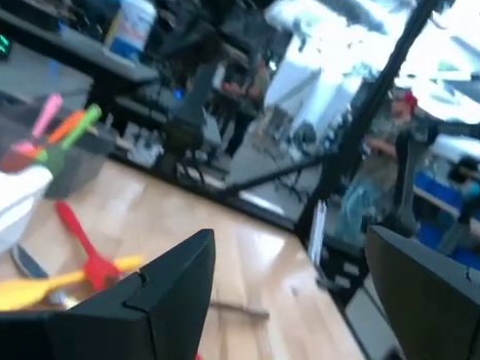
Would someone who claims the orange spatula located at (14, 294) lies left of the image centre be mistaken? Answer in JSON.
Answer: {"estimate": "no"}
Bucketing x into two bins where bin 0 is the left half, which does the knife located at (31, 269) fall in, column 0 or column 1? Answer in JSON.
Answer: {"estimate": "column 0"}
